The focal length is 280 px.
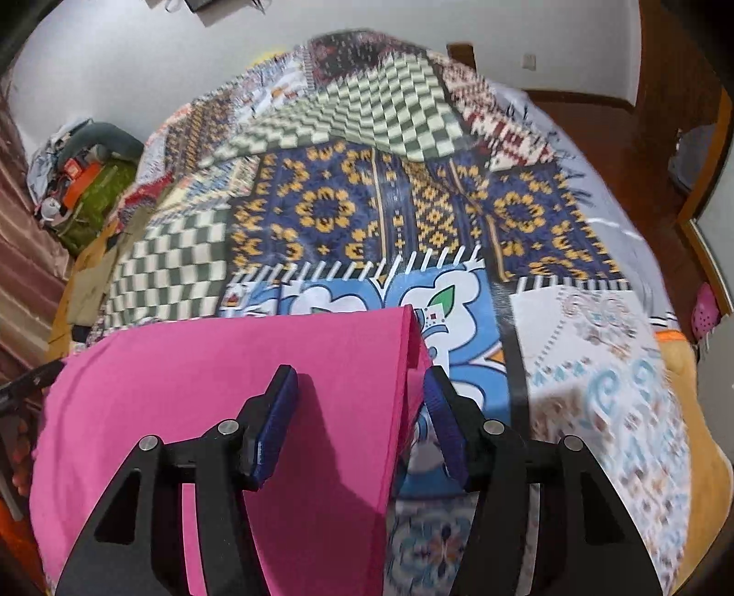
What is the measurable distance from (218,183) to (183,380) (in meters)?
0.17

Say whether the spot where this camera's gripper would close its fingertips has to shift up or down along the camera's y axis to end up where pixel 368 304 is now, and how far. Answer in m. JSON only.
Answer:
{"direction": "up", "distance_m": 0.036}

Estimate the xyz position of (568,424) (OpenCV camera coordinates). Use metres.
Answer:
(0.093, 0.054, 0.092)

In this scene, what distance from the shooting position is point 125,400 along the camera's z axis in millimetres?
124

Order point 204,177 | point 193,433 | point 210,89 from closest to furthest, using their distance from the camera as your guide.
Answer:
point 193,433 < point 204,177 < point 210,89

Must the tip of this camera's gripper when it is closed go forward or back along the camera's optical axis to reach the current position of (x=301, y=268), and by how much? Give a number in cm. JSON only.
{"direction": "forward", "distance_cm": 5.6}

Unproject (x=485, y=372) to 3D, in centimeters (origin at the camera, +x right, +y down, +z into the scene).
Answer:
(6.0, 3.2, 12.3)

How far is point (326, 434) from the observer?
0.11 meters

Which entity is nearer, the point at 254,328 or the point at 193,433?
the point at 193,433

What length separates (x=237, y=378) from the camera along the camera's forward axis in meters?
0.13

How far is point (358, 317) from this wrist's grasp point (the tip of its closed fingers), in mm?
32

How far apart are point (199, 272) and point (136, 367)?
0.09m

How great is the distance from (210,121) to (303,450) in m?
0.64

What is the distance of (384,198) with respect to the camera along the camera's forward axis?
19.1 cm

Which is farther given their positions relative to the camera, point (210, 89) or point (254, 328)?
point (210, 89)

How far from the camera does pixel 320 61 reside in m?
0.34

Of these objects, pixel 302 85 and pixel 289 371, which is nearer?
pixel 289 371

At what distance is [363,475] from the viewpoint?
95 millimetres

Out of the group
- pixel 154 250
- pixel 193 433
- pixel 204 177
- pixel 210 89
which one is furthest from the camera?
pixel 210 89

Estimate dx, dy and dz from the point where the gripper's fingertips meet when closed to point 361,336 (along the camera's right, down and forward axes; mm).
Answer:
(0, -21, 5)

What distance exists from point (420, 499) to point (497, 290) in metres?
0.11

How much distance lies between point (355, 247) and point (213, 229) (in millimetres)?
111

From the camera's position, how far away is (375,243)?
18.7cm

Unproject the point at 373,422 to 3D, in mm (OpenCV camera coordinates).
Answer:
(6, 48, 109)

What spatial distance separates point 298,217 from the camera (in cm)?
19.4

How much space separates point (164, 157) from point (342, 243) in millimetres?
577

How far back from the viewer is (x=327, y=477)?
0.10m
